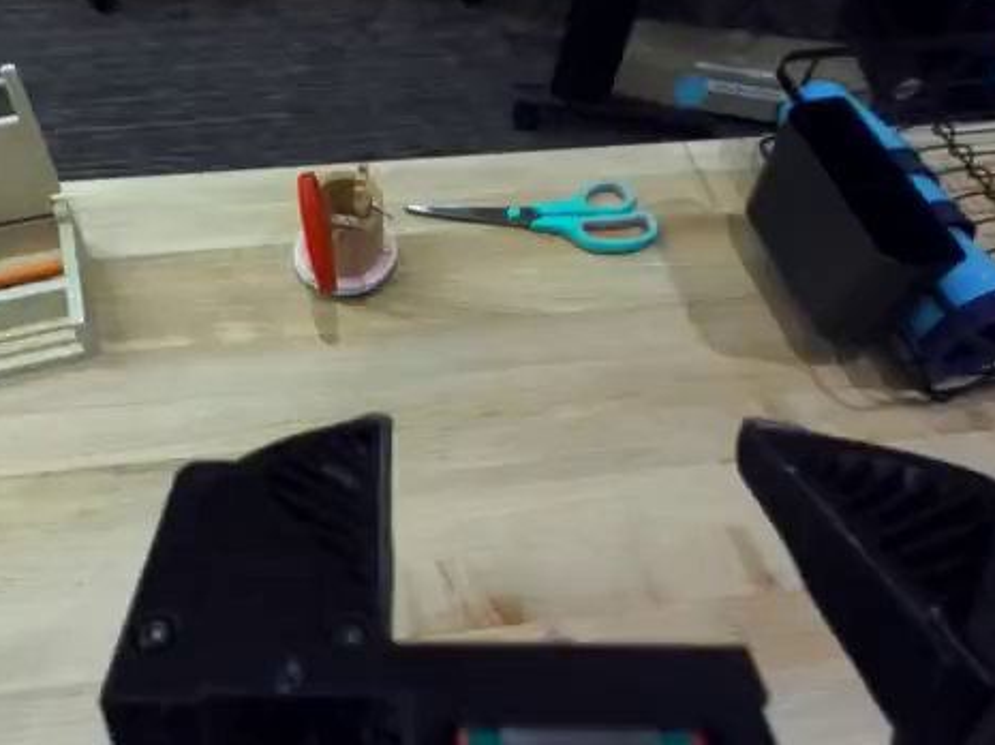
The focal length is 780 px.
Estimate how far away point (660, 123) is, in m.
1.952
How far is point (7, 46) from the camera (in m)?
2.098
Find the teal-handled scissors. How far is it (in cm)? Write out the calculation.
Location: (578, 219)
Opposite edges: (448, 218), (655, 218)
Span in pixels = 655 − 448 = 207 px
True span ≈ 17.2 cm
Distance from the camera = focal length × true span ÷ span in pixels = 780 × 17.2 ÷ 207 = 64.8 cm
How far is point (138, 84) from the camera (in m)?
2.031
